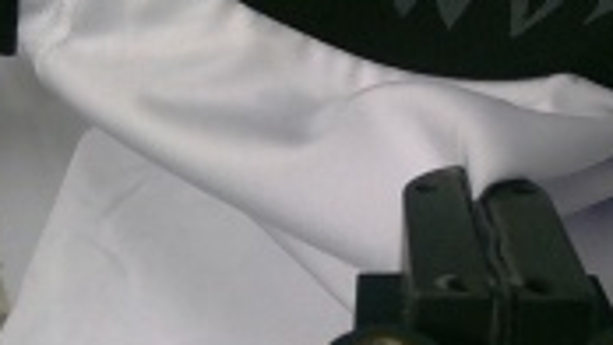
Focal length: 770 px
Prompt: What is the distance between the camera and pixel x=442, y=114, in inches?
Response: 4.5 in

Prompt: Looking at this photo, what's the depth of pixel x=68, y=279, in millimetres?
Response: 246 mm

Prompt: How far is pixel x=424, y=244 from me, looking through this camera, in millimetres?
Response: 86 mm

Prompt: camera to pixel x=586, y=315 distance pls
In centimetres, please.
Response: 7.4 cm

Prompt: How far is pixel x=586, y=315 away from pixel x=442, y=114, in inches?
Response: 1.9 in

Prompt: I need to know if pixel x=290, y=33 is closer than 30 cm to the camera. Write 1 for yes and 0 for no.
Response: 1

